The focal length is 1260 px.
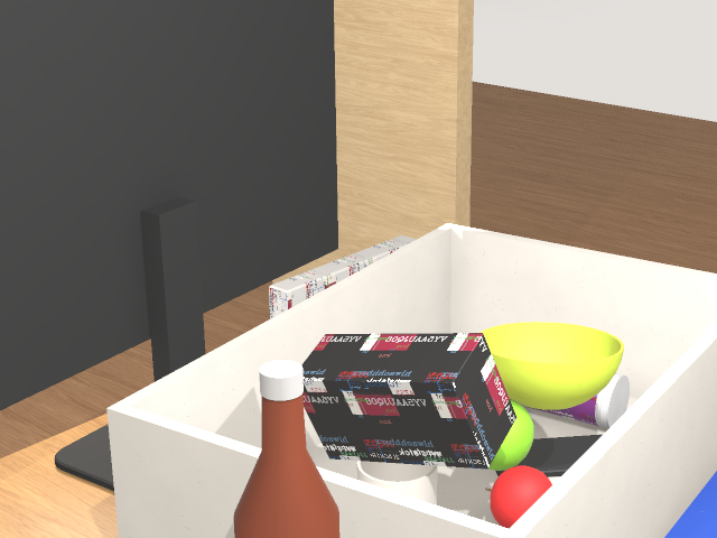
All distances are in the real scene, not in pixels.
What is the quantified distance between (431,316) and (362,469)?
0.408 m

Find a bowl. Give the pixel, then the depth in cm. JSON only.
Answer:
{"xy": [553, 348], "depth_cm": 130.2}

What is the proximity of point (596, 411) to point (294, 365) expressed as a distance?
1.989 feet

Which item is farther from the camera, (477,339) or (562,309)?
(562,309)

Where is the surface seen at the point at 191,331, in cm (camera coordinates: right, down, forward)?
(-17.7, 6.6, 133.6)

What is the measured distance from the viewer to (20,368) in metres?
1.184

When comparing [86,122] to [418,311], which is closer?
[86,122]

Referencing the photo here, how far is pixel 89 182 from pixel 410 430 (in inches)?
15.44

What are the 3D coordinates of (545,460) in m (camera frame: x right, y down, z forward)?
(0.197, 0.201, 1.331)

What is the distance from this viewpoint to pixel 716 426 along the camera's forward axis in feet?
4.232

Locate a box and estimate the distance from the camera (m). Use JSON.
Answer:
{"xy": [408, 398], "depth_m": 1.081}

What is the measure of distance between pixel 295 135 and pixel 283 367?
2.079 ft

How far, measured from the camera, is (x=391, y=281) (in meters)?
1.456

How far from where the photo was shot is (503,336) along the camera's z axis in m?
1.294

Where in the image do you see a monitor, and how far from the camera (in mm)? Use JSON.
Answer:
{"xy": [154, 177], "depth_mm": 1283}

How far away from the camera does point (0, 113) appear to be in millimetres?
1108

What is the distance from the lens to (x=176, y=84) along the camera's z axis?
128.4 cm

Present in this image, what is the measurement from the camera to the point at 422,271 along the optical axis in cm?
151.4

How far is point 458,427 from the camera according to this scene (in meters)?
1.073

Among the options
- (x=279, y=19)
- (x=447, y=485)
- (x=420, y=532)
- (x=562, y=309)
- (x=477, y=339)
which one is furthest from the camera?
(x=562, y=309)
